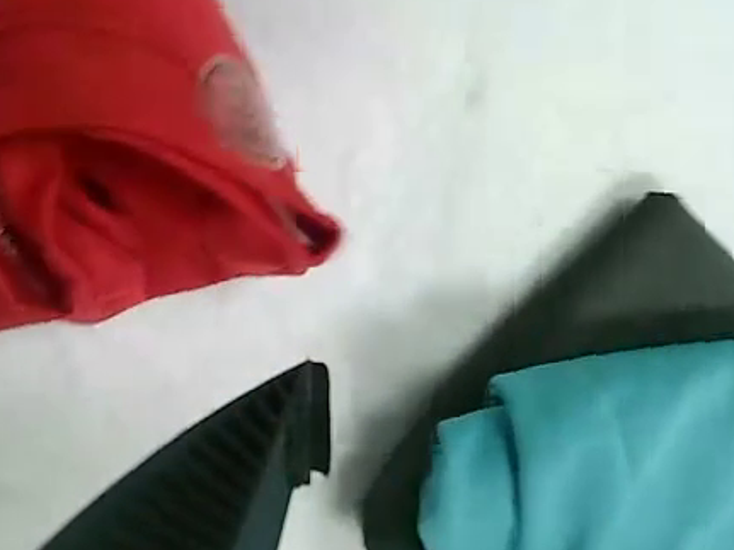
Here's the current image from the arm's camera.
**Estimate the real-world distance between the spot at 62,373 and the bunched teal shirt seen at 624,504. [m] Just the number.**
0.166

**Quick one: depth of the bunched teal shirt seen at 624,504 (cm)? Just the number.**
20.4

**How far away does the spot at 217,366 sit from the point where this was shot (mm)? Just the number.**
236

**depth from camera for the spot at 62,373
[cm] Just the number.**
23.3

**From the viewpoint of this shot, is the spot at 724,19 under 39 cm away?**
yes

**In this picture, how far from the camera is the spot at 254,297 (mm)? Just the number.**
233

